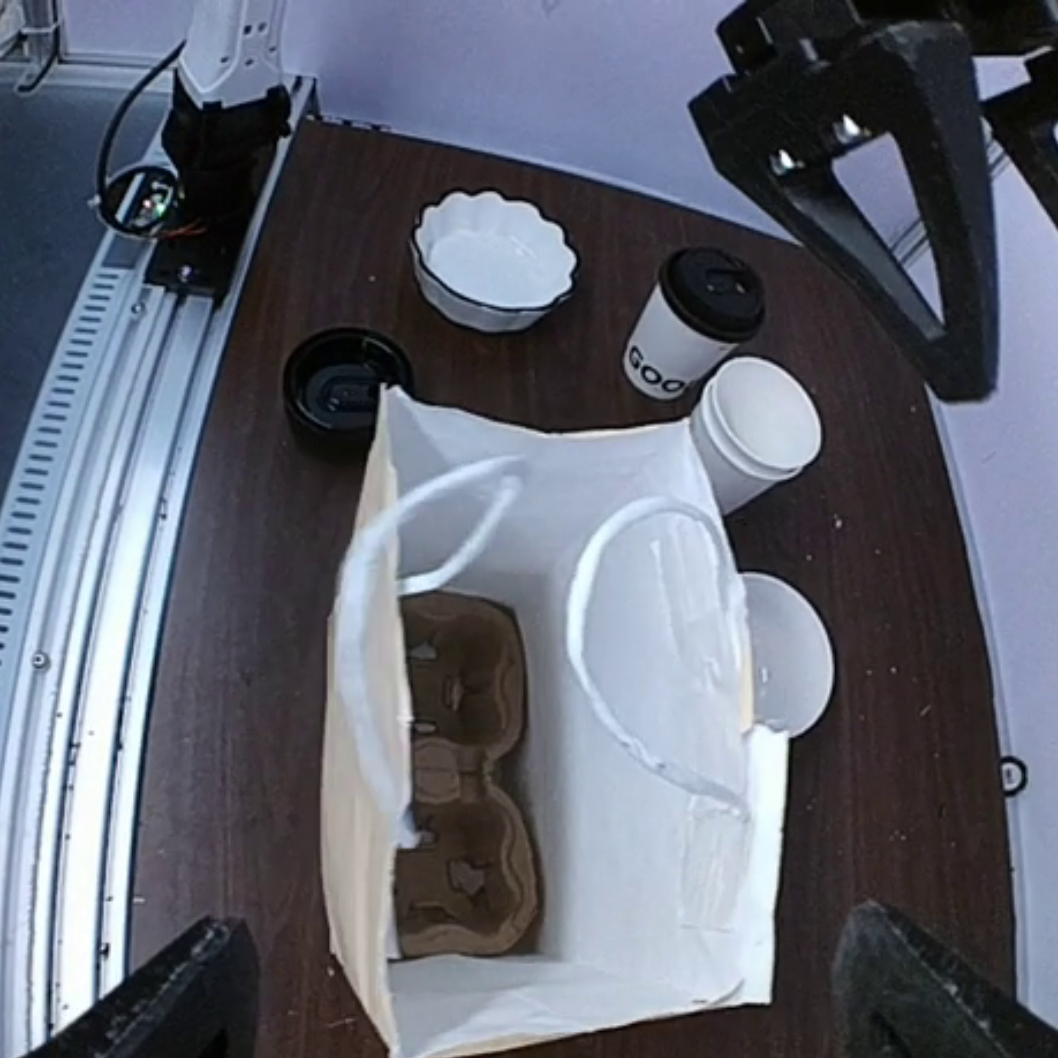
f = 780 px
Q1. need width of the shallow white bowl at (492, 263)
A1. 131 mm

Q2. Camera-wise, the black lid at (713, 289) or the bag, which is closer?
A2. the bag

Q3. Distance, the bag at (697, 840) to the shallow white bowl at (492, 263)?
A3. 510 mm

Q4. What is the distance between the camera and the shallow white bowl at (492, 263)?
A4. 634 mm

